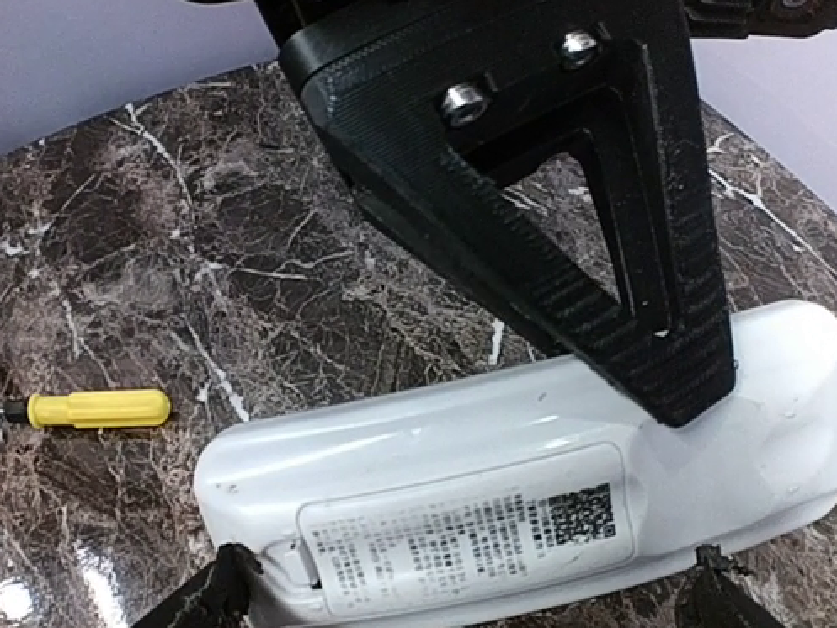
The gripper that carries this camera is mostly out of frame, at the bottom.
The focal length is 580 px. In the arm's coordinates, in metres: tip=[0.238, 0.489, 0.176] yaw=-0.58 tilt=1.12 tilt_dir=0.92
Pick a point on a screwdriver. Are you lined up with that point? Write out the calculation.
Screwdriver: at (88, 408)
Spot straight below the gripper: (461, 600)
Gap right in the image ≈ -0.172 m
Gap up in the image ≈ 0.097 m
Image right, in the arm's axes = (cos(yaw), sin(yaw)) = (cos(-0.58), sin(-0.58)) = (0.836, -0.548)
Image up, in the arm's axes = (-sin(yaw), cos(yaw)) = (0.548, 0.836)
Move = gap right * image right + gap up * image up = -0.172 * (0.836, -0.548) + 0.097 * (0.548, 0.836) = (-0.091, 0.175) m
Target = tip + move = (0.238, 0.489) + (-0.091, 0.175) = (0.147, 0.664) m
Length of the move = sqrt((-0.091)^2 + 0.175^2) = 0.197 m
Lined up (within 0.02 m)? 0.197 >= 0.02, so no
